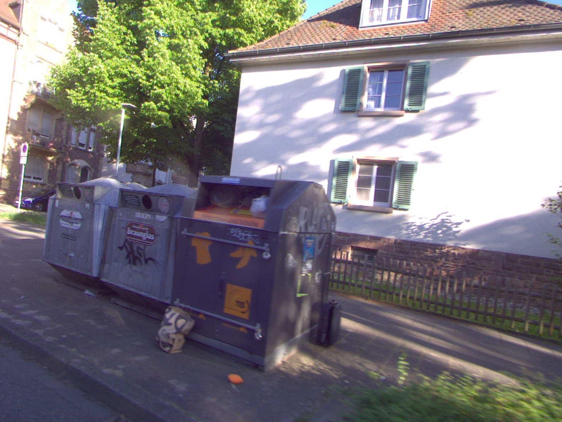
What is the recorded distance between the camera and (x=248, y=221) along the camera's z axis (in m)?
3.22

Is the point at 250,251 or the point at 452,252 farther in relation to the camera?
the point at 452,252

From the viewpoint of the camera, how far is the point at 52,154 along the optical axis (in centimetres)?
2735

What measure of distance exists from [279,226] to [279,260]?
11.4 inches

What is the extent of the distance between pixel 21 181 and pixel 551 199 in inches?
1224

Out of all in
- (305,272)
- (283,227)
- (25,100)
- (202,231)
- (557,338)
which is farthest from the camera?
(25,100)

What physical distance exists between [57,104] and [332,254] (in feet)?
60.9

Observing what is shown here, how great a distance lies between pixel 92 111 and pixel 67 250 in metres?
11.0

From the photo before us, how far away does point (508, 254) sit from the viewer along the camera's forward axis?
30.7ft

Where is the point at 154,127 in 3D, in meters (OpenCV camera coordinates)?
(-6.53, -4.16, 17.71)

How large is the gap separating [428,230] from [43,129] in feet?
96.5

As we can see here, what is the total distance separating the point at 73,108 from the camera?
15687 mm

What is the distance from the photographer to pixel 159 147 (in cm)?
1648

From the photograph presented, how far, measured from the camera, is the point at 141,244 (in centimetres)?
409

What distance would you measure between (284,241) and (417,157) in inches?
328

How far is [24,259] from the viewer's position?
6.54m

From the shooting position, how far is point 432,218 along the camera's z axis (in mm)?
10086

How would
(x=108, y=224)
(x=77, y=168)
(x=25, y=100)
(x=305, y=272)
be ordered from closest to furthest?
(x=305, y=272)
(x=108, y=224)
(x=25, y=100)
(x=77, y=168)

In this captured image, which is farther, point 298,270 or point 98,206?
point 98,206

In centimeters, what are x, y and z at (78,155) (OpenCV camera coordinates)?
(-1798, -475, 2999)

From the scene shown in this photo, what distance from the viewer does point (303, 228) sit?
353cm

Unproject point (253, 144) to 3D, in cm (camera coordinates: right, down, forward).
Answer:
(-96, -224, 1223)

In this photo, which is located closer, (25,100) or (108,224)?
(108,224)
